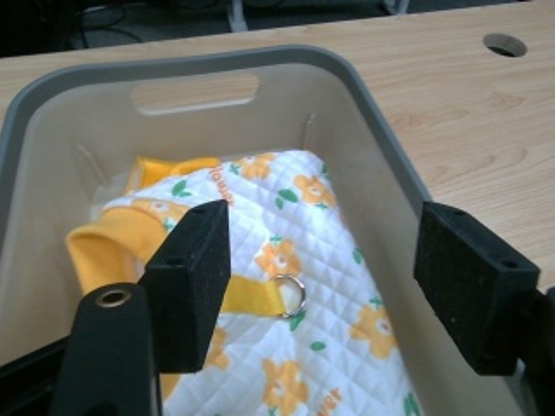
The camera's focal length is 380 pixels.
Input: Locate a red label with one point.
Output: No red label in this image
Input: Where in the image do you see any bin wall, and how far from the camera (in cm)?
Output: (181, 66), 23cm
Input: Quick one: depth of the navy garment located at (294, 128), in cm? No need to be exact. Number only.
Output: Navy garment not visible
